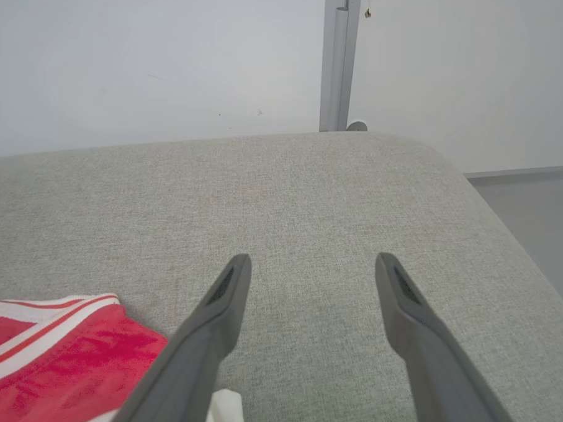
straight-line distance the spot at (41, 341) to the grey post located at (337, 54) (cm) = 49.9
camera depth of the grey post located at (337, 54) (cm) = 48.3
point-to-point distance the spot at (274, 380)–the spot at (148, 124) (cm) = 43.6
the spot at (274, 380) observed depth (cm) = 16.7
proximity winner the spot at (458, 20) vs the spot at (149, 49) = spot at (149, 49)
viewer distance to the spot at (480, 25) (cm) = 49.2
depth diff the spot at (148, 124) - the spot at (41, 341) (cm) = 31.2
